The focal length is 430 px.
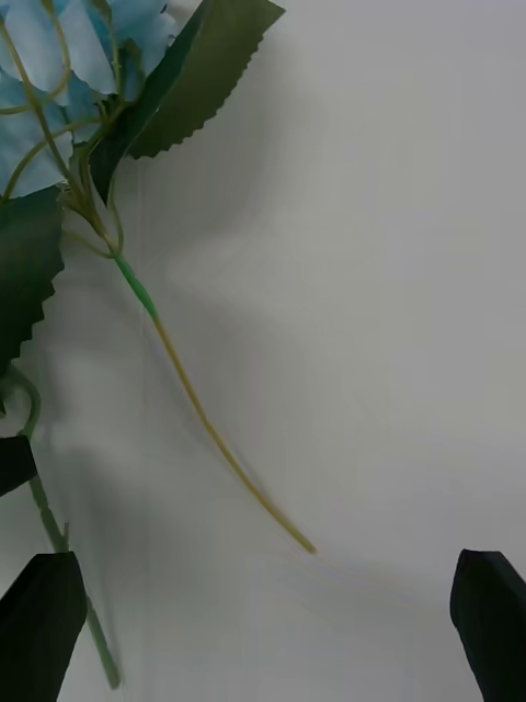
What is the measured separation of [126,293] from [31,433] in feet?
0.342

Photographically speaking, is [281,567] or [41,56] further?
[281,567]

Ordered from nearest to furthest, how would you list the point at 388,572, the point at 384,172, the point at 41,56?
the point at 41,56 < the point at 384,172 < the point at 388,572

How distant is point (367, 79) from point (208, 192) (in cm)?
8.2

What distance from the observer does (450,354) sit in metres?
0.188

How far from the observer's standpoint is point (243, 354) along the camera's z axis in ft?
0.689

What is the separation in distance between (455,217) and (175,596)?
24.3 centimetres

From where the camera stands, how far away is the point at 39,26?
0.130m

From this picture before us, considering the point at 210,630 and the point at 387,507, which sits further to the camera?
the point at 210,630

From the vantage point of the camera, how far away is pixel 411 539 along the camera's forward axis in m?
0.207

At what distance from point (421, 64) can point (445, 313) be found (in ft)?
0.333

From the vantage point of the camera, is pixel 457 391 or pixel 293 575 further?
pixel 293 575

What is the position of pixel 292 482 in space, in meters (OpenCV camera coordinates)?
(0.017, 0.065, 0.216)

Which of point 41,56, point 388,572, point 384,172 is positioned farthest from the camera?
point 388,572

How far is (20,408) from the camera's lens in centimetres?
24.6

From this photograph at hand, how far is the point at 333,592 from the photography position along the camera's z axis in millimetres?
221

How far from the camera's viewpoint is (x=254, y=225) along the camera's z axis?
19.8cm

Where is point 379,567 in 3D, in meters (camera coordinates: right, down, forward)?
(0.061, 0.107, 0.213)

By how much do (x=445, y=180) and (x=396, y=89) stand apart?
1.67 inches

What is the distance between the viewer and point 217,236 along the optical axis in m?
0.203

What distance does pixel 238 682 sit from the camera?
0.245 meters

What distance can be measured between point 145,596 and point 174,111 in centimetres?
25.6

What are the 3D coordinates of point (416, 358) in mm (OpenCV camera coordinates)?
(71, 3, 192)
